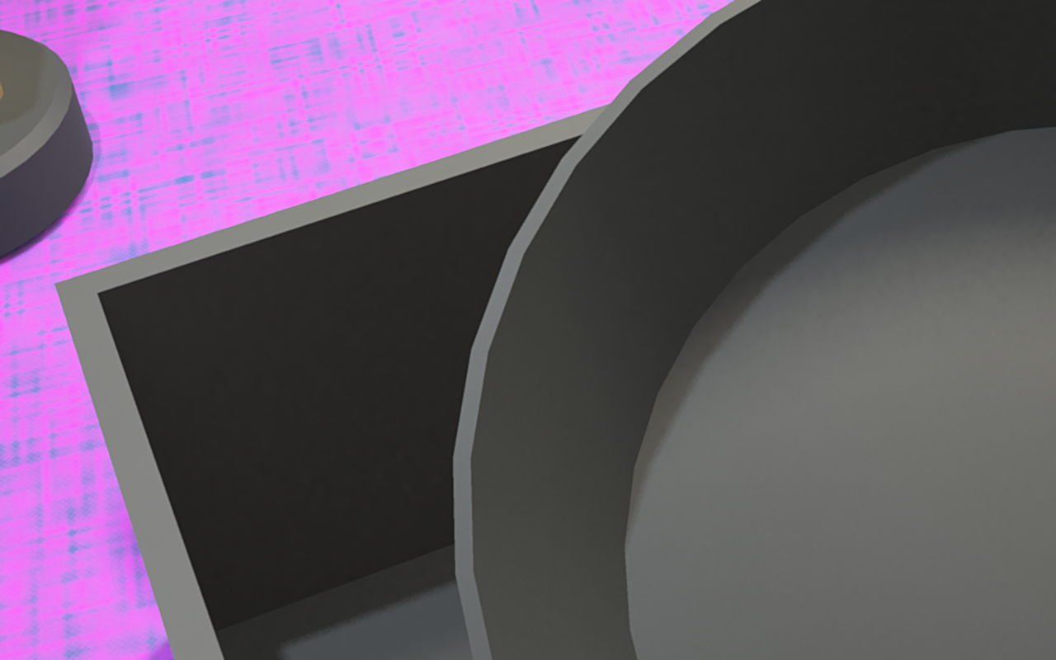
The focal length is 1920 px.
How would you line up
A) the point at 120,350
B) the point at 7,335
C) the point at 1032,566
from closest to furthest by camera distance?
the point at 1032,566, the point at 120,350, the point at 7,335

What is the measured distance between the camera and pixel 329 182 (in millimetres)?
642

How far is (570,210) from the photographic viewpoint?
0.352m

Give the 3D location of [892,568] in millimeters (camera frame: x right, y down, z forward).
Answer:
(67, 44, 354)

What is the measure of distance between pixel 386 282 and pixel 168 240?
0.199 meters

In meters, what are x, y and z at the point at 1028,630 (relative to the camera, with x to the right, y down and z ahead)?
(0.090, 0.054, 0.346)

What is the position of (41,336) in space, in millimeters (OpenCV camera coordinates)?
(-152, 2, 600)

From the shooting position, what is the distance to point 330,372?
45.9cm

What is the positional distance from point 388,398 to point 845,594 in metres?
0.154

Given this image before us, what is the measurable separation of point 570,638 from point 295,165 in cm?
34.7

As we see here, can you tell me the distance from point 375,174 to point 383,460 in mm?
181

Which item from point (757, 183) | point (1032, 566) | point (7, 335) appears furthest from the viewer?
point (7, 335)

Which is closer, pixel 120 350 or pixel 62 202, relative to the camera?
pixel 120 350

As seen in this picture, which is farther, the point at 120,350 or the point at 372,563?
the point at 372,563

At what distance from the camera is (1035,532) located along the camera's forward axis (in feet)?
1.162

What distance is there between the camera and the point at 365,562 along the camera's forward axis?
0.504 metres

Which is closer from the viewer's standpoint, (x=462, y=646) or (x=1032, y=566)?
(x=1032, y=566)

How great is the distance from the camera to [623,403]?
366 millimetres

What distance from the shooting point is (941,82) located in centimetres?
38.6

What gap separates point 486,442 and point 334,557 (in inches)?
6.95

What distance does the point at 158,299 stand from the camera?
0.428 m

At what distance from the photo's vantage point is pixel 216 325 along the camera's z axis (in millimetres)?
438

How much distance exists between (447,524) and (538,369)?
16.7 centimetres
